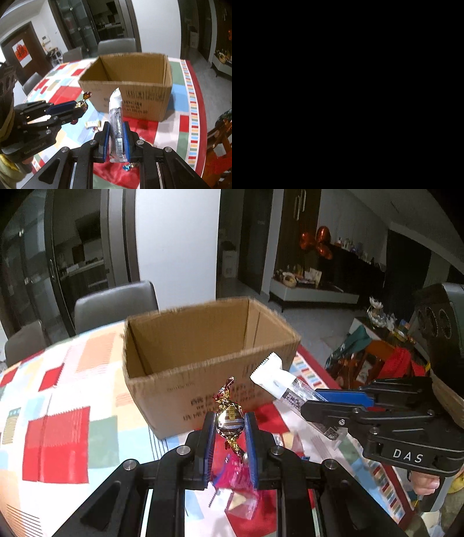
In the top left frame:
Query: How far does the blue candy @ (x=127, y=167) sit from the open cardboard box @ (x=145, y=100), in cm?
Result: 17.1 centimeters
Query: How far does the spot at (x=56, y=67) sit from the spot at (x=96, y=73), in cm?
Result: 100.0 centimeters
Query: How far does the spot at (x=159, y=67) sit from the white wrapper @ (x=92, y=124), in cm?
Result: 28.9 centimeters
Query: How far does the spot at (x=139, y=34) sit from the spot at (x=45, y=73), in cm?
Result: 223.0 centimeters
Query: How far does the spot at (x=156, y=95) sit from the spot at (x=181, y=37), in cm?
Result: 128.1 centimeters
Query: Out of the spot at (x=139, y=34) and the blue candy @ (x=127, y=167), which one is the farther away?
Result: The spot at (x=139, y=34)
Query: Tell me whether the white wrapper @ (x=92, y=124) is closer to the camera than the spot at (x=181, y=37).
Result: Yes
